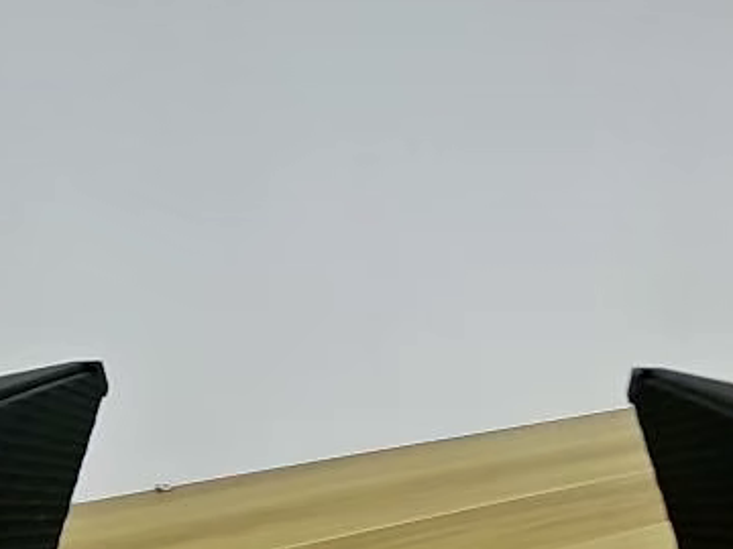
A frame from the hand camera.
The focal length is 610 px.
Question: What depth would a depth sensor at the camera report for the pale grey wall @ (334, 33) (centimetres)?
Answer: Approx. 78.7 centimeters

